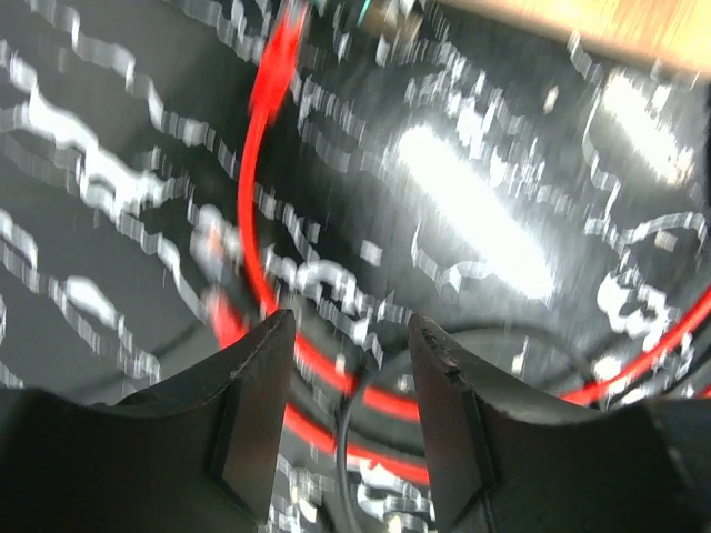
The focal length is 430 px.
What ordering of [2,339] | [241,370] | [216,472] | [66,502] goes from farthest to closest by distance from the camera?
1. [2,339]
2. [241,370]
3. [216,472]
4. [66,502]

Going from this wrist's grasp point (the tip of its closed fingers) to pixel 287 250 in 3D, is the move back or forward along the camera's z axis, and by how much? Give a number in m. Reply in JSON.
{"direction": "forward", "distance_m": 0.050}

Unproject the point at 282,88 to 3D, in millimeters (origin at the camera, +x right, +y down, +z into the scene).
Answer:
(-31, -76, 180)

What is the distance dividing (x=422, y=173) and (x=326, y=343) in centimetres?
9.3

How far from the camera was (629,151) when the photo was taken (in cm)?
19.3

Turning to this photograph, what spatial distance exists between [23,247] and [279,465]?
16.3 cm

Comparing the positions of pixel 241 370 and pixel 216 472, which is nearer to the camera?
pixel 216 472

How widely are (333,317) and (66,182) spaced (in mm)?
133

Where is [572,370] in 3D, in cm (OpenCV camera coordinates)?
(11.1, 5.2, 22.2)

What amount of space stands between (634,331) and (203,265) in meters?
0.215

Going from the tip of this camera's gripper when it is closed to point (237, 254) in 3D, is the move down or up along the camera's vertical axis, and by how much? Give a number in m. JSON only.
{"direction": "up", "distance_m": 0.026}

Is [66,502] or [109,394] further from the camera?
[109,394]

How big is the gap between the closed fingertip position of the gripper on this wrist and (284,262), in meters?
0.065

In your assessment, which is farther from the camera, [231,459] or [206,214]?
[206,214]

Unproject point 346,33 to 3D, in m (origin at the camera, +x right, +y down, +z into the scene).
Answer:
(-0.005, -0.097, 0.176)

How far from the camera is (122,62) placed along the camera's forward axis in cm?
17.6

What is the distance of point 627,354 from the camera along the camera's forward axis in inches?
8.70

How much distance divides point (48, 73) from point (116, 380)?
0.141 m

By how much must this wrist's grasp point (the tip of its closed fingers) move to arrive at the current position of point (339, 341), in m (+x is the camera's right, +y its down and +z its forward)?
(-0.007, 0.015, 0.063)

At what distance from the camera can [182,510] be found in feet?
0.208

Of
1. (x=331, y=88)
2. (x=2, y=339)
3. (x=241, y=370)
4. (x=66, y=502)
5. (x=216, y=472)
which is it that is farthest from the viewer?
(x=2, y=339)

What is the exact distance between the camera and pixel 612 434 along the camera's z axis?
0.041 meters

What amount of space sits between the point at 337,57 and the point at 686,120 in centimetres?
15.6

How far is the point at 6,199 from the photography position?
18.9 cm

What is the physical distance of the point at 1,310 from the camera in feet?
0.663

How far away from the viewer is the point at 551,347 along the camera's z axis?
0.218 m

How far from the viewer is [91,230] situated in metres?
0.194
